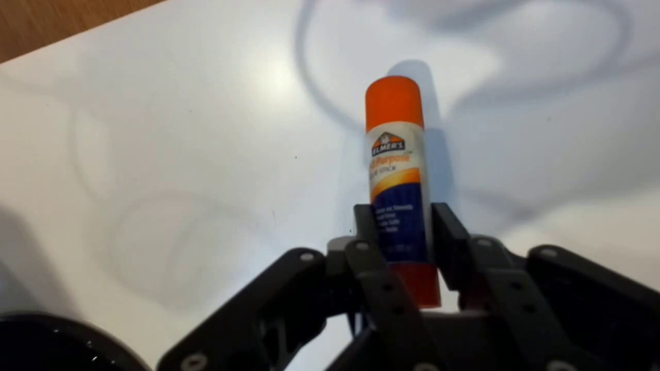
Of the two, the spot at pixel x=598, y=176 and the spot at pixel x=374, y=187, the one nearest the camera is the spot at pixel x=374, y=187.
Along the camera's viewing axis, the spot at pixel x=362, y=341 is 8.8 cm out.
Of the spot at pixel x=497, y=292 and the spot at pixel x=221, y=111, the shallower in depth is the spot at pixel x=497, y=292.
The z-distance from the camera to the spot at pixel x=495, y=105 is 23.5 cm.
